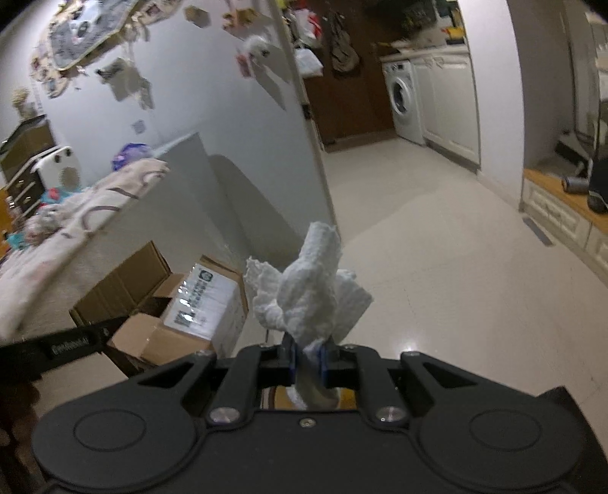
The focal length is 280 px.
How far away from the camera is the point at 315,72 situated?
2.15m

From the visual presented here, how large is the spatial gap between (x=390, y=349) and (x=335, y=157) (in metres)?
2.15

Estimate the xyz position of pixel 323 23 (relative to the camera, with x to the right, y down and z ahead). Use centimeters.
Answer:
(13.7, -253.9, 217.3)

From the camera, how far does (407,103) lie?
2.19m

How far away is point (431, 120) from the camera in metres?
1.98

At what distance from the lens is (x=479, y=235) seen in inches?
47.09

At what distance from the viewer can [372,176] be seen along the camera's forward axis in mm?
2035

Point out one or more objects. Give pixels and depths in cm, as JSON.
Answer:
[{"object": "cream tiled floor", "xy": [437, 273], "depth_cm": 109.1}, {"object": "white washing machine", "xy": [403, 95], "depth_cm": 219.4}]

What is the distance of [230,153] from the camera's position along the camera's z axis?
1.07 metres

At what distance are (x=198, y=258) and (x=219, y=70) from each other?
0.75 meters

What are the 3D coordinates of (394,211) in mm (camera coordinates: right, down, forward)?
(483, -302, 1557)

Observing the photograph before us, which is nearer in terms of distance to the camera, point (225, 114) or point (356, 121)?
point (225, 114)

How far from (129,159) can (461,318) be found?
3.837ft

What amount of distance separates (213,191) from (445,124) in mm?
1798

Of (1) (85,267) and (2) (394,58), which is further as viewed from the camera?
(2) (394,58)

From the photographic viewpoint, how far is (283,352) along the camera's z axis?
0.10m

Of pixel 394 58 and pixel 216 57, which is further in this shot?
pixel 394 58

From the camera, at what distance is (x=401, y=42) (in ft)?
6.75
